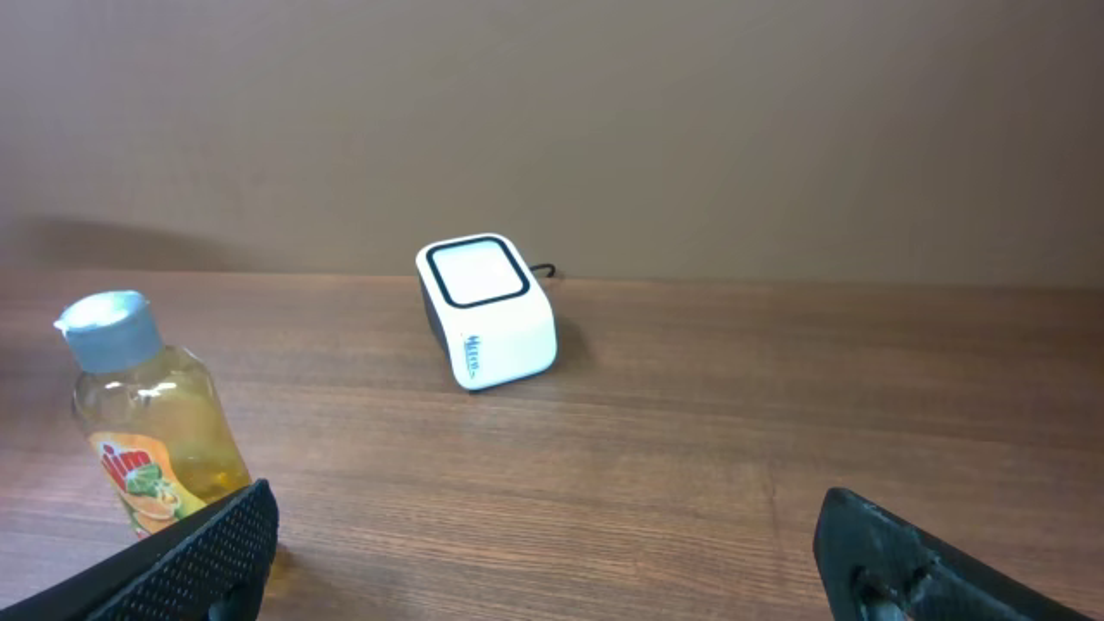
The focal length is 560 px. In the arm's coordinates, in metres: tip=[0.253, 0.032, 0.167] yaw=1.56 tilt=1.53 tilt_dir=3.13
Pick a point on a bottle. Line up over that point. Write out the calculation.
Bottle: pixel (147, 411)
Going straight down, the gripper lands: below the picture
Offset right in the picture ≈ -0.178 m
Offset up in the picture ≈ 0.126 m
Picture right, in the arm's axes = (cos(yaw), sin(yaw)) = (cos(1.56), sin(1.56)) = (0.011, 1.000)
Picture up, in the arm's axes = (-sin(yaw), cos(yaw)) = (-1.000, 0.011)
Move = offset right × picture right + offset up × picture up = -0.178 × (0.011, 1.000) + 0.126 × (-1.000, 0.011) = (-0.128, -0.177) m
Goal = tip + move = (0.253, 0.032) + (-0.128, -0.177) = (0.125, -0.145) m
Distance to move = √((-0.128)² + (-0.177)²) = 0.218 m
Already lined up (within 0.02 m)? 0.218 ≥ 0.02, so no
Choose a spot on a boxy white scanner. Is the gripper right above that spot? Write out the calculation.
Boxy white scanner: pixel (489, 311)
Going straight down, the gripper lands: below the picture
Offset right in the picture ≈ -0.051 m
Offset up in the picture ≈ 0.323 m
Picture right, in the arm's axes = (cos(yaw), sin(yaw)) = (cos(1.56), sin(1.56)) = (0.011, 1.000)
Picture up, in the arm's axes = (-sin(yaw), cos(yaw)) = (-1.000, 0.011)
Move = offset right × picture right + offset up × picture up = -0.051 × (0.011, 1.000) + 0.323 × (-1.000, 0.011) = (-0.324, -0.047) m
Goal = tip + move = (0.253, 0.032) + (-0.324, -0.047) = (-0.071, -0.015) m
Distance to move = √((-0.324)² + (-0.047)²) = 0.327 m
Lined up (within 0.02 m)? 0.327 ≥ 0.02, so no
